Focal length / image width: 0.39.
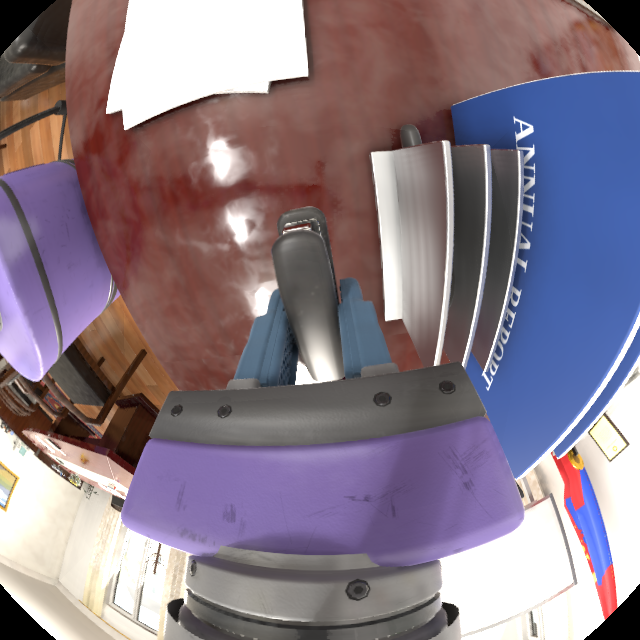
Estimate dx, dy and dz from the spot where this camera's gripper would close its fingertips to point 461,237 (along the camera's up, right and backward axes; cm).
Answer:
(5.4, 11.3, -1.5)

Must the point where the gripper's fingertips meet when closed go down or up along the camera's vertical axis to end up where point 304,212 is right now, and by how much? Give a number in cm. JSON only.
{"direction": "up", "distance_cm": 4.5}

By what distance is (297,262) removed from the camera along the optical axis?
0.326ft

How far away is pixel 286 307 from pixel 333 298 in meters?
0.022

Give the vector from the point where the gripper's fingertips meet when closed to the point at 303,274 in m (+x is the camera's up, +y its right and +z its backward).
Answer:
(0.008, -0.005, 0.051)

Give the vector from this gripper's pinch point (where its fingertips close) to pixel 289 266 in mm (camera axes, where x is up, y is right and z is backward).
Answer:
(11, -11, 53)

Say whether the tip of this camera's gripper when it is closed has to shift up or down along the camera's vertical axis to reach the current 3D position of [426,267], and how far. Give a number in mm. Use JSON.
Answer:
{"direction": "up", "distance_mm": 32}

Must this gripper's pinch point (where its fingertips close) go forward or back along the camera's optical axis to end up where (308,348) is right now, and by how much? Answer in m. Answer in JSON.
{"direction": "back", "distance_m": 0.024}

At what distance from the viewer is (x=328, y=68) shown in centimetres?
15.4

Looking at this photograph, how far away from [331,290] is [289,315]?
0.92 inches

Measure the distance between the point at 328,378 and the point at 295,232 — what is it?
93 mm

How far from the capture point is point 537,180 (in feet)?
0.330

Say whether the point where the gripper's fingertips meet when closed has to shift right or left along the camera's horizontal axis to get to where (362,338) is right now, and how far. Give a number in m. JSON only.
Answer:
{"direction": "right", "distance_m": 0.018}

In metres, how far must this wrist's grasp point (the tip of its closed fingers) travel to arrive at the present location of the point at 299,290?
0.048

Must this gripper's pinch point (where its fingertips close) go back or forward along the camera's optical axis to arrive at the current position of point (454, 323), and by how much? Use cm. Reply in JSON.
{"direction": "forward", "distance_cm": 5.7}

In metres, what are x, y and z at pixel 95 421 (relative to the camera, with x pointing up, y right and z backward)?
(-0.527, -1.166, -0.847)

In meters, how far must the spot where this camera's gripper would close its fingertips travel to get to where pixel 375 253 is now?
0.145

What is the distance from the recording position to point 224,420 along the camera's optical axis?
61 millimetres

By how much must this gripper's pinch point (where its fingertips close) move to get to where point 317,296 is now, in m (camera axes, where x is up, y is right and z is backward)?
(0.000, 0.000, 0.045)

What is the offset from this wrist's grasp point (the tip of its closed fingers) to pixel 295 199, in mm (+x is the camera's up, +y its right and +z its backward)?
(113, -24, -81)
